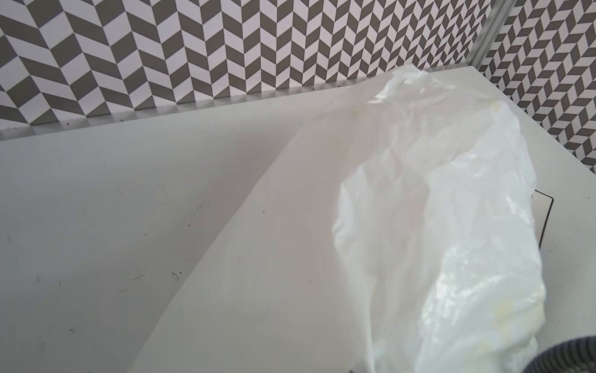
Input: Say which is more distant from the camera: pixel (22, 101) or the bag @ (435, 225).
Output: Pixel (22, 101).
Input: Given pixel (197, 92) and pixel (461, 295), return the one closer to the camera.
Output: Pixel (461, 295).
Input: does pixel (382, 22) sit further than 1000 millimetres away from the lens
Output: No.
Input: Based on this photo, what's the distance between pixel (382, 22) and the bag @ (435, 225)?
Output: 533 millimetres.
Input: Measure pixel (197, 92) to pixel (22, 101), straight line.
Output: 171 millimetres.
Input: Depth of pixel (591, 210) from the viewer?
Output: 414 millimetres.
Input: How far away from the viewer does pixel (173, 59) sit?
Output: 414 millimetres.
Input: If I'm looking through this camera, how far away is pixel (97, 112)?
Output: 424 millimetres.
